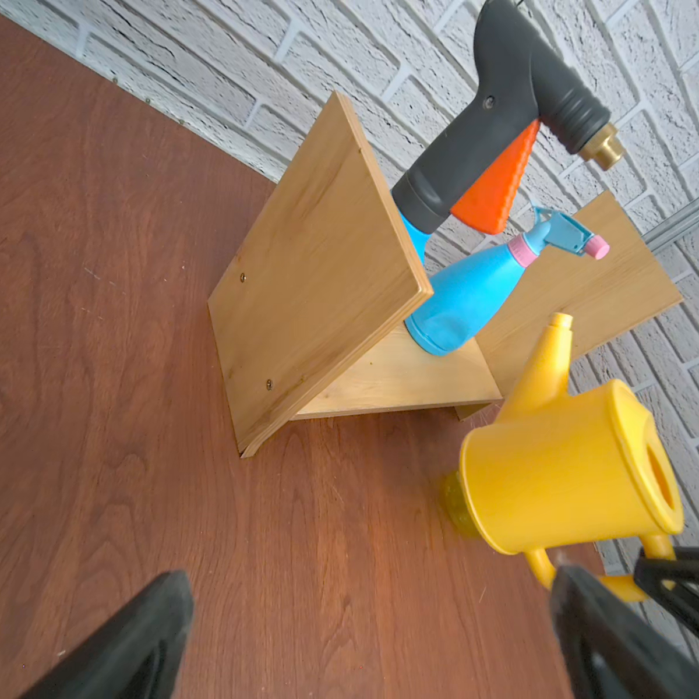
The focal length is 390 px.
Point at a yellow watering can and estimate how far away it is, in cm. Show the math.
Location: (564, 476)
Opposite edges: (526, 557), (638, 402)
Apparent size = √((638 − 526)² + (557 − 402)²) = 191 px
Actual size ≈ 13.0 cm
Distance from the camera = focal length × actual size ÷ apparent size = 390 × 13.0 ÷ 191 = 26.5 cm
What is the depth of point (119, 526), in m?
0.256
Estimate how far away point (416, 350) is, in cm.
44.3
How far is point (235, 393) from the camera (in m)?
0.338
